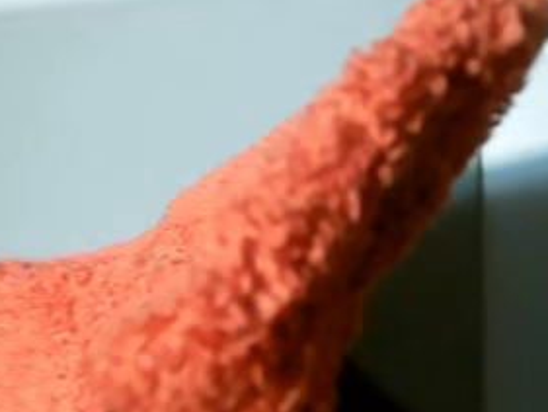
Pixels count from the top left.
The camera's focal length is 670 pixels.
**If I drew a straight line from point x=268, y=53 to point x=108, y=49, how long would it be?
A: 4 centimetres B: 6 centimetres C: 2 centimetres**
A: 4 centimetres

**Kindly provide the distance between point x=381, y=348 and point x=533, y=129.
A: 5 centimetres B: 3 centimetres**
A: 5 centimetres

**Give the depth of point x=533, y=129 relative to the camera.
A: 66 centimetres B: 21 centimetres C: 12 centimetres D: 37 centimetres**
C: 12 centimetres

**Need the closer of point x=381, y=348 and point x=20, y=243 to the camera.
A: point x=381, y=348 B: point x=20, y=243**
A: point x=381, y=348

